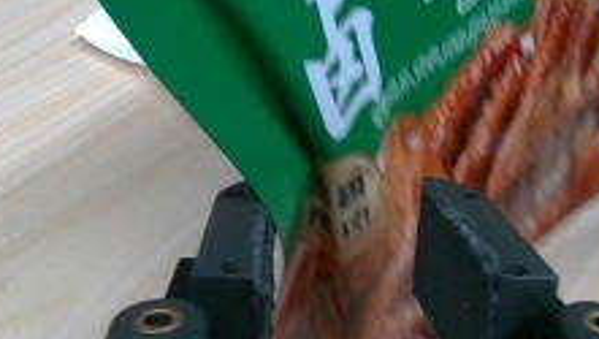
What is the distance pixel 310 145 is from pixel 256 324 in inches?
1.74

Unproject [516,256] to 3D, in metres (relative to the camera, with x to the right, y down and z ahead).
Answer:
(0.029, 0.012, 0.078)

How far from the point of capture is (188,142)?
242mm

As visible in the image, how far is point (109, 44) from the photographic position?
279 mm

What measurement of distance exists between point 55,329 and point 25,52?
0.145 m

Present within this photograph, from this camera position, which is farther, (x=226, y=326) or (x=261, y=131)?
(x=261, y=131)

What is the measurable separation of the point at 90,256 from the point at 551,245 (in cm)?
16.7

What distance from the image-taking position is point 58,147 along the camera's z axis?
0.775 ft

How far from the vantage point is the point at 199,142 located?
24.2 cm

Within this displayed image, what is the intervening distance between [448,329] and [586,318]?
0.074 ft

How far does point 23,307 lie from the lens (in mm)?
190

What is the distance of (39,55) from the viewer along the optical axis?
27.2cm

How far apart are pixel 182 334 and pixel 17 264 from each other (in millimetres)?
157

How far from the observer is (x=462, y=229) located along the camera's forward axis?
86 millimetres

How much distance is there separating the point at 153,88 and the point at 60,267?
0.094 metres

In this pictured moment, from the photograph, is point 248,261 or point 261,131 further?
point 261,131

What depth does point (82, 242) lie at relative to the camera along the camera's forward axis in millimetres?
208

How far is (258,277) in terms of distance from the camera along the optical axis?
7.8cm

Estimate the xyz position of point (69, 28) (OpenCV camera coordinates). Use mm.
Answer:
(-112, -68, 286)

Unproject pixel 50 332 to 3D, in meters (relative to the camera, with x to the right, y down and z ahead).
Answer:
(-0.080, 0.052, 0.185)
